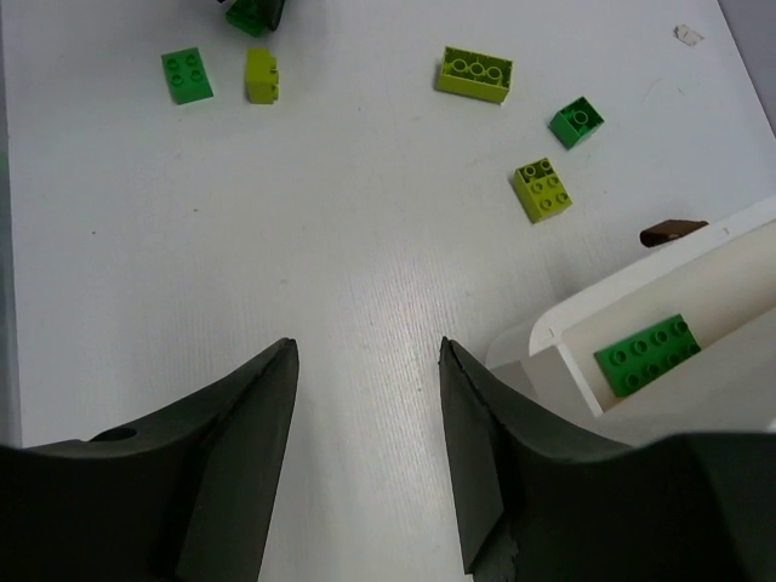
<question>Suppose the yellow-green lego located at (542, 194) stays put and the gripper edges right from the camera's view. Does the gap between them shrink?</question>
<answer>yes</answer>
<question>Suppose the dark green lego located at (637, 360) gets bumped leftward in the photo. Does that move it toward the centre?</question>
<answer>yes</answer>
